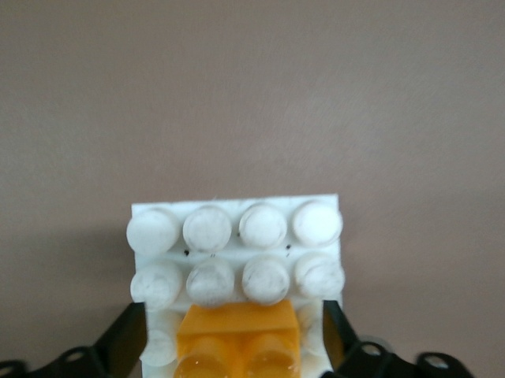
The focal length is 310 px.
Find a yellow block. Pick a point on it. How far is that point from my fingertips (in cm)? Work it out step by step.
Where the fingertips would meet: at (235, 307), depth ≈ 16.4 cm
Yellow block: at (237, 335), depth ≈ 14.5 cm
Ahead = object depth - fingertip depth = 14.5 - 16.4 = -1.9 cm
Right of the fingertips ≈ 0.2 cm
Down from the fingertips ≈ 0.6 cm
Straight-line distance = √(ahead² + right² + down²) = √((-1.9)² + 0.2² + 0.6²) = 2.0 cm
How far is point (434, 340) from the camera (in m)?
0.198
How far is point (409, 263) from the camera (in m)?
0.196
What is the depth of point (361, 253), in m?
0.195
